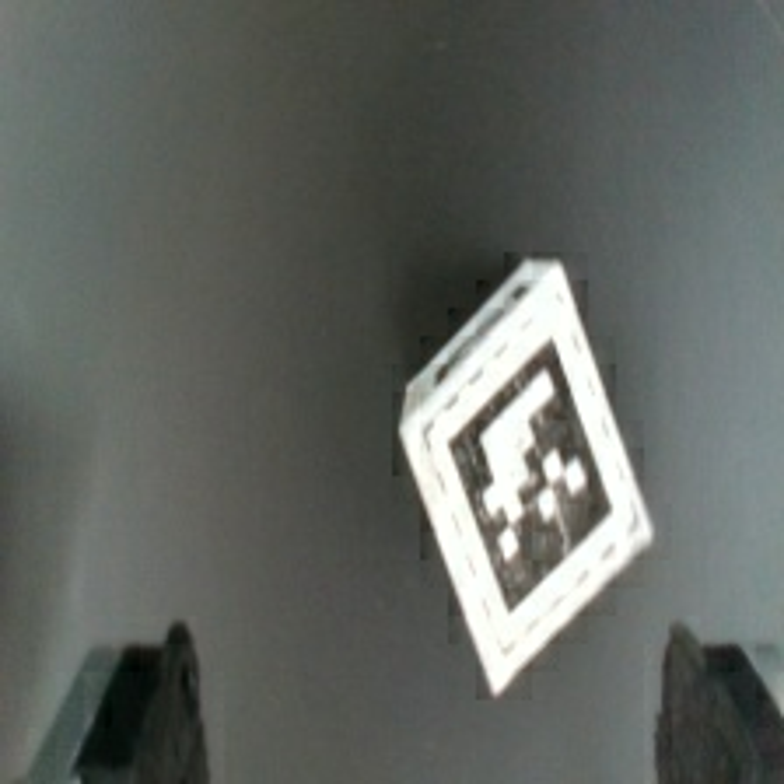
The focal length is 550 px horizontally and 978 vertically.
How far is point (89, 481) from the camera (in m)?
0.127
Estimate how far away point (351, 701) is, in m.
0.127
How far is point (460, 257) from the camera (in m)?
0.119
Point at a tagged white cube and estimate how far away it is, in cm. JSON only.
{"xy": [516, 449], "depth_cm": 9.1}
